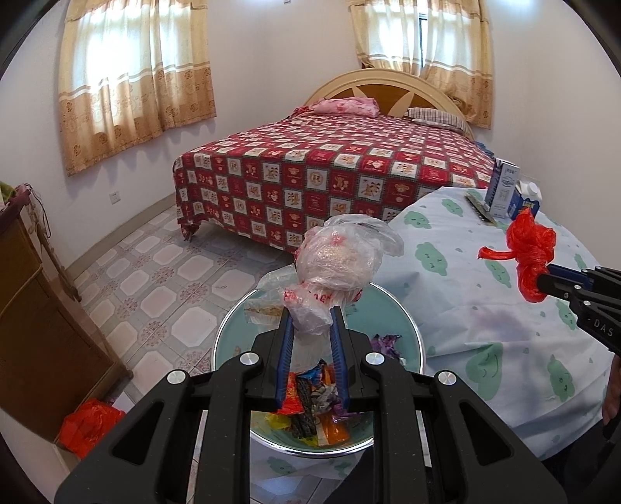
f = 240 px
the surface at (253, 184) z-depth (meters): 0.956
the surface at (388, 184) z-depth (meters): 0.698
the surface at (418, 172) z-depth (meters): 0.651
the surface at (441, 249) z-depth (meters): 0.319
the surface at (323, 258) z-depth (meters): 0.139
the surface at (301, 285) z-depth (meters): 0.129
